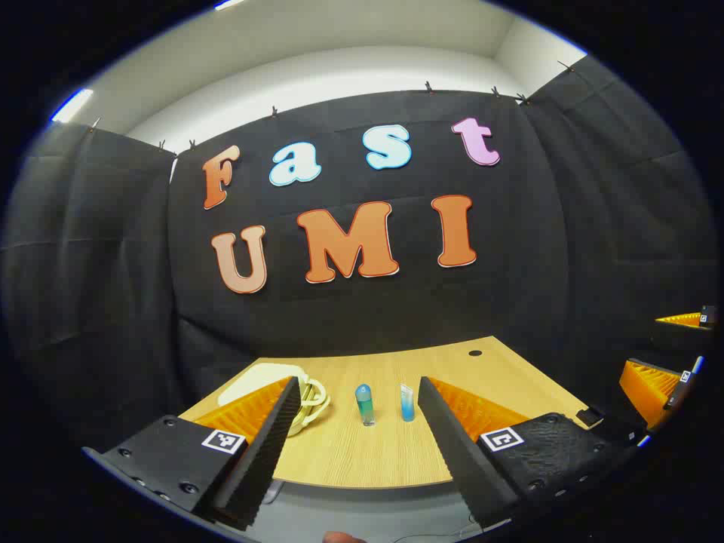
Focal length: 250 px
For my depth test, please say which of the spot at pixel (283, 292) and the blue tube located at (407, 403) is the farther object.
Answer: spot at pixel (283, 292)
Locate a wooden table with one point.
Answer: (396, 452)
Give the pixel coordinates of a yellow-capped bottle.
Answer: Not found.
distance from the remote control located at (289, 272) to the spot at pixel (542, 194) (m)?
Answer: Remote control not visible.
